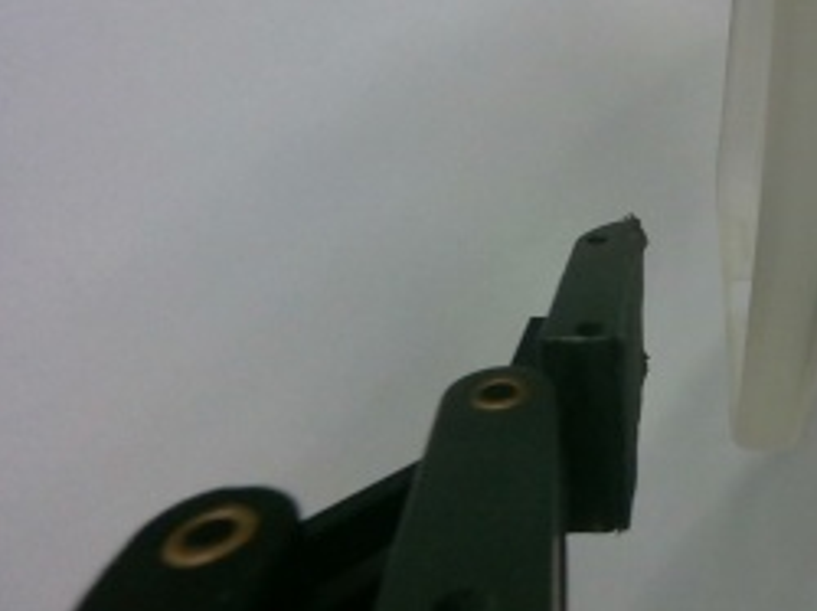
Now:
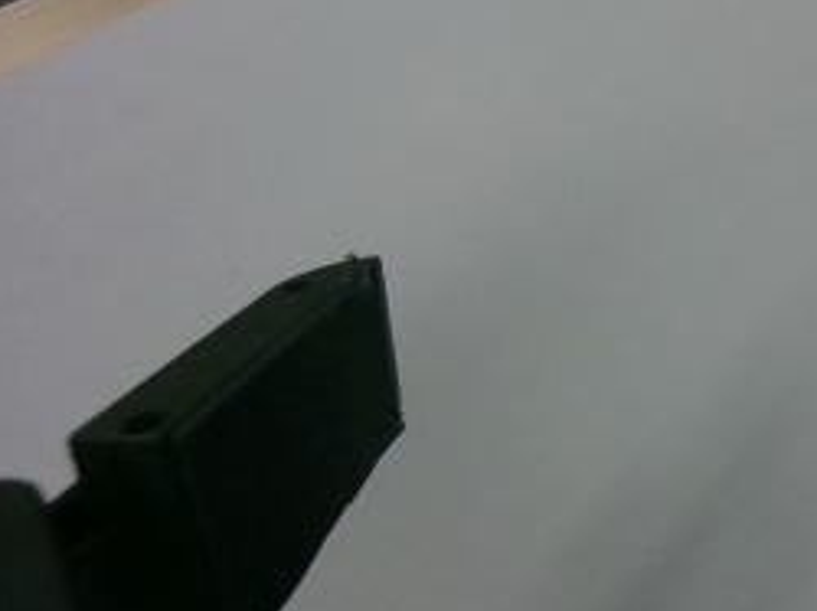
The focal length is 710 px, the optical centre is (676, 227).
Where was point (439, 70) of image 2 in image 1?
[151, 182]
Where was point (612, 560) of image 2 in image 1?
out of view
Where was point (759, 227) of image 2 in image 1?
hidden
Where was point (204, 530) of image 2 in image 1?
on the gripper
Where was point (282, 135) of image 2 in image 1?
out of view
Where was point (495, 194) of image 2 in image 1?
[162, 382]
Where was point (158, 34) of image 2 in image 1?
out of view
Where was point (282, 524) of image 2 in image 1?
on the gripper
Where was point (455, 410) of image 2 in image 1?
out of view
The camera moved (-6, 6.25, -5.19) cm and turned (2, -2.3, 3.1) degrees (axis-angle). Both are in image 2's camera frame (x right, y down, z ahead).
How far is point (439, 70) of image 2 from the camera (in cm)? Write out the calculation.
Same point in image 1: (151, 182)
Lens distortion: small
Without the rotation = (151, 182) rotated by (-2, 2.3, -3.1) degrees = (193, 235)
Shift in x = 193 - 439 = -246 px
Pixels from centre = 193 - 676 = -483 px
Depth = (focal length * move right - pixels from centre * move ahead) / shift = (710 * (-6) - (-483) * (-5.19)) / (-246) = (-4260 - 2506.77) / (-246) = -6766.77 / (-246) = 27.5 cm
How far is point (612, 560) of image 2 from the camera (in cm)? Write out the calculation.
Same point in image 1: out of view, so can't triangulate
Depth by eye ~ 16.0 cm
